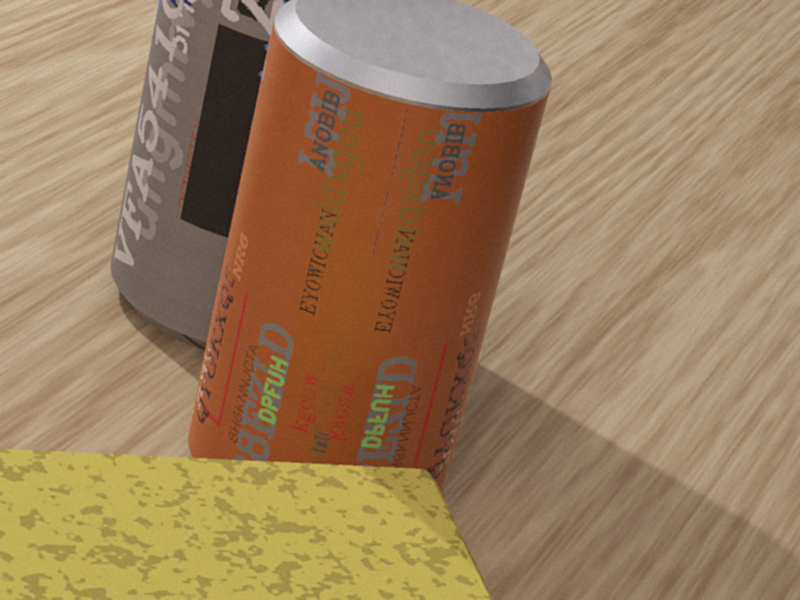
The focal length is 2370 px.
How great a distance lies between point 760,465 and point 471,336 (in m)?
0.131

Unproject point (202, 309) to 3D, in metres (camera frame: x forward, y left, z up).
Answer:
(0.636, 0.053, -0.003)

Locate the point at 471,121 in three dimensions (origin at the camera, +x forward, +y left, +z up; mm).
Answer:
(527, -16, 40)

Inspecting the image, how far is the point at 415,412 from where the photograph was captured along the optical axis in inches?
22.19

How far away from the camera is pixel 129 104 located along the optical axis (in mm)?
786

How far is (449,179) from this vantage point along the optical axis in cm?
53.3

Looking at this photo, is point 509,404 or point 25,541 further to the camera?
point 509,404

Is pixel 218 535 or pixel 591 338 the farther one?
pixel 591 338

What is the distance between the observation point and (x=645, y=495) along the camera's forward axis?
631 millimetres

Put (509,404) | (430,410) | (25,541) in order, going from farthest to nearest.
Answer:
(509,404)
(430,410)
(25,541)

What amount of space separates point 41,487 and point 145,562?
0.032 metres

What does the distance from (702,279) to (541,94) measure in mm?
233

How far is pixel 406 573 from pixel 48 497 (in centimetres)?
7.6

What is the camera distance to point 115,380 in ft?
2.046

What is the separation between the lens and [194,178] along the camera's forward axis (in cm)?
62.4

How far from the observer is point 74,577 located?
470 millimetres

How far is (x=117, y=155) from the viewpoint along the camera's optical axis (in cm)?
74.9
